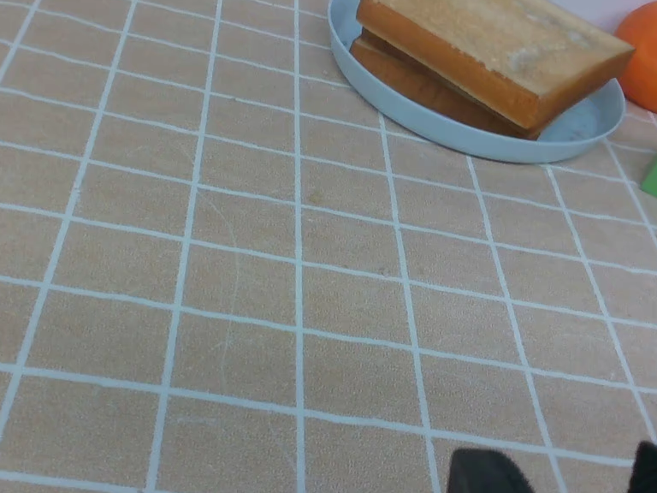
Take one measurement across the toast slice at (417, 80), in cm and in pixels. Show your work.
Actual size ≈ 10.7 cm
Opposite edges: (353, 44), (515, 136)
Apparent size = sqrt((515 - 353)^2 + (136 - 44)^2) = 186 px
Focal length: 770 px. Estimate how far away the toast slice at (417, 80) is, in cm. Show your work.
Depth = focal length * actual size / apparent size = 770 * 10.7 / 186 = 44.3 cm
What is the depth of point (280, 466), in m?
0.259
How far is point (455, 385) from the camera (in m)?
0.309
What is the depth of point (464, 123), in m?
0.436
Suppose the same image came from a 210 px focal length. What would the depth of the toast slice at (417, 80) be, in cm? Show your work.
Depth = focal length * actual size / apparent size = 210 * 10.7 / 186 = 12.1 cm
